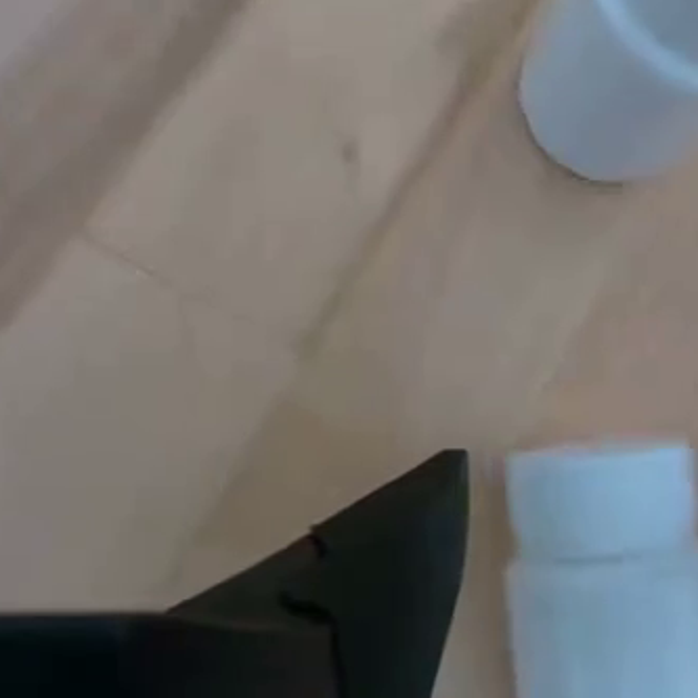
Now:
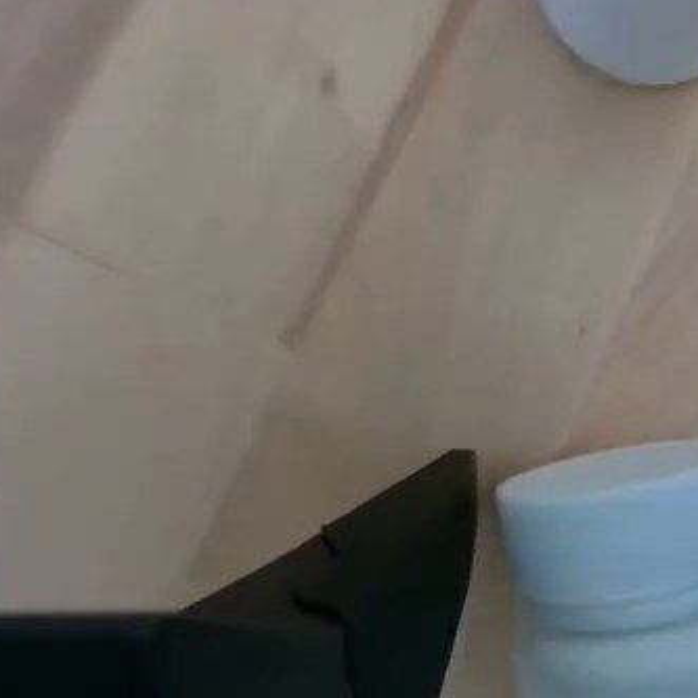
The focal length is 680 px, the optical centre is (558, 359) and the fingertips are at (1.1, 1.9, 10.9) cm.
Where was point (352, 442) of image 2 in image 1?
[344, 436]
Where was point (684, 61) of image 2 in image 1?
[631, 167]
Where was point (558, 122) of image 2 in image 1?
[527, 201]
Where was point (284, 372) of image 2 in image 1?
[291, 377]
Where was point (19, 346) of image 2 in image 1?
[70, 340]
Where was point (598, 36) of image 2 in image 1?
[570, 139]
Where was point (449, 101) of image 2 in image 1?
[444, 176]
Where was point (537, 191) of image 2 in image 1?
[507, 251]
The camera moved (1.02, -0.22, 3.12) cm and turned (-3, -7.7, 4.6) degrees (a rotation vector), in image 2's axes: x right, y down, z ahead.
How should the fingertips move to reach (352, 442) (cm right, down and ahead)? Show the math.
Same point in image 1: (344, 436)
Lens distortion: small
With the camera's turn undone = (344, 436) rotated by (3, 7.7, -4.6) degrees = (447, 411)
Shift in x = 447 - 352 = 95 px
Pixels from centre = 447 - 558 = -111 px
Depth = (focal length * move right - pixels from centre * move ahead) / shift = (680 * 1.02 - (-111) * 3.12) / 95 = (693.6 - (-346.32)) / 95 = 1039.92 / 95 = 10.9 cm
Right of the camera = (x - centre x) * depth / focal length = (352 - 558) * 10.9 / 680 = -3.3 cm
Down from the camera = (y - centre y) * depth / focal length = (442 - 359) * 10.9 / 680 = 1.3 cm
Offset = (right, down, depth) - fingertips = (-3.3, 1.3, 10.9) - (1.1, 1.9, 10.9) = (-4.4, -0.6, 0.0) cm
If I closed now, would that point be between the fingertips? maybe
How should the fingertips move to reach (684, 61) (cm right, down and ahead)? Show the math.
Same point in image 1: (631, 167)
Lens distortion: small
With the camera's turn undone = (631, 167) rotated by (3, 7.7, -4.6) degrees = (709, 114)
Shift in y = 114 - 61 = 53 px
Pixels from centre = 114 - 359 = -245 px
Depth = (focal length * move down - pixels from centre * move ahead) / shift = (680 * (-0.22) - (-245) * 3.12) / 53 = (-149.6 - (-764.4)) / 53 = 614.8 / 53 = 11.6 cm
Right of the camera = (x - centre x) * depth / focal length = (684 - 558) * 11.6 / 680 = 2.1 cm
Down from the camera = (y - centre y) * depth / focal length = (61 - 359) * 11.6 / 680 = -5.1 cm
Offset = (right, down, depth) - fingertips = (2.1, -5.1, 11.6) - (1.1, 1.9, 10.9) = (1.0, -7.0, 0.7) cm
If I closed now, would that point be between the fingertips? no
